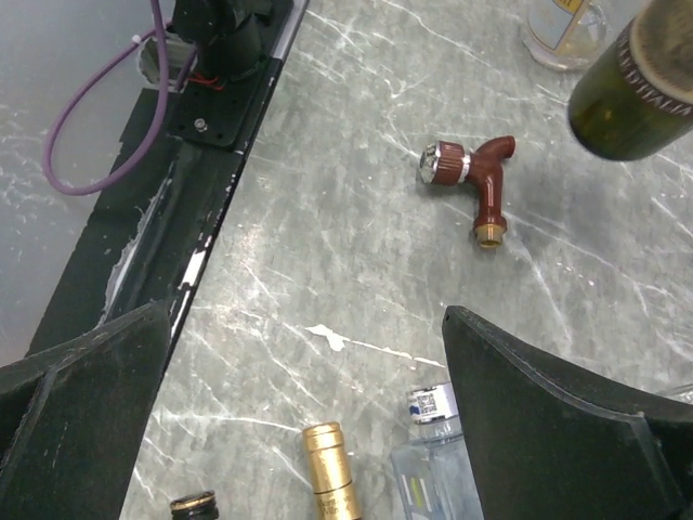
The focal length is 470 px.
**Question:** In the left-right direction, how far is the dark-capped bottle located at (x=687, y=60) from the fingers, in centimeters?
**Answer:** right by 19.0 cm

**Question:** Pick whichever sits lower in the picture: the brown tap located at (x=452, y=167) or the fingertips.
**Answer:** the fingertips

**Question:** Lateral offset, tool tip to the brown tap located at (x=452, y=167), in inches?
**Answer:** right by 4.6 in

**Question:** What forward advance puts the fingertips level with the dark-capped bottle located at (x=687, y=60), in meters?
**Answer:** 0.147 m

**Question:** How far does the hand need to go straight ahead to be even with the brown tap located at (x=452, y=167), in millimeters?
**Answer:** 235 mm

